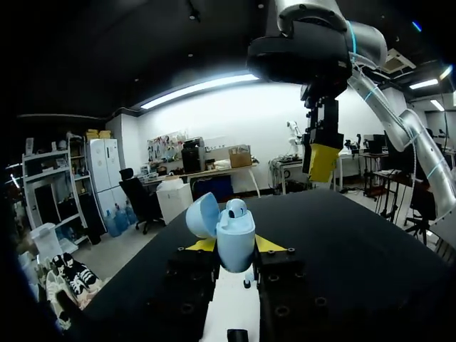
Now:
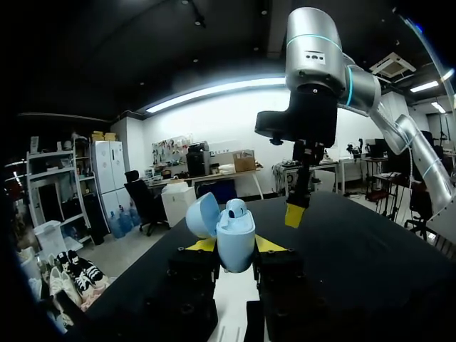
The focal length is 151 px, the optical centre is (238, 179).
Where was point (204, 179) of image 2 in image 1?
[199, 175]
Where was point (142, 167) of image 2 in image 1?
[138, 164]
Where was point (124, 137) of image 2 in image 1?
[119, 134]
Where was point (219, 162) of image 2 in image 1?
[215, 157]
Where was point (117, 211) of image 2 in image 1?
[113, 210]
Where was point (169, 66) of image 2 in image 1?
[164, 62]
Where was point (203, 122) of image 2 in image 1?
[198, 117]
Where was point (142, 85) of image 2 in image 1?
[136, 82]
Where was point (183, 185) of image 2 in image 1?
[178, 182]
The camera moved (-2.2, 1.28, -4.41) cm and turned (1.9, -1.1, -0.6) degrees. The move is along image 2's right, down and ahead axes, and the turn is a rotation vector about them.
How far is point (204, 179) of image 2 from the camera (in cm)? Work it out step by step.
In image 1: (199, 175)
Lens distortion: small
With the camera's turn undone = (199, 175) rotated by (-1.9, 1.1, 0.6) degrees = (202, 180)
Parallax in x = 202 - 204 = -2 px, too small to triangulate
Depth ≈ 270.2 cm
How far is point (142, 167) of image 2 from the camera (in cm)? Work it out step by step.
In image 1: (138, 164)
Lens distortion: too large to triangulate
Depth ≈ 329.2 cm
